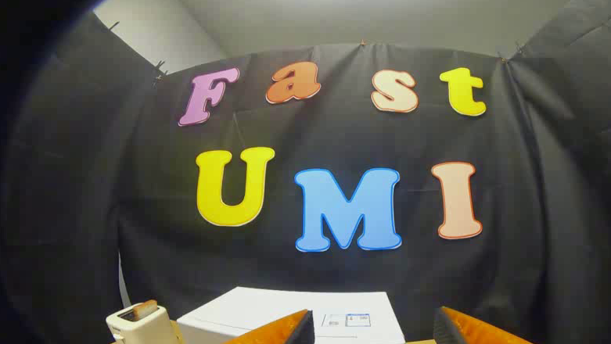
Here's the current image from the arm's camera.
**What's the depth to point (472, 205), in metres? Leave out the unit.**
0.695

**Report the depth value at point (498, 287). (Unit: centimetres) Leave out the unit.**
55.6

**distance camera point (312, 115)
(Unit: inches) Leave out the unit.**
36.4

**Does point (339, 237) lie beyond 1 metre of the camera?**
no

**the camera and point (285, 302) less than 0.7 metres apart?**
yes

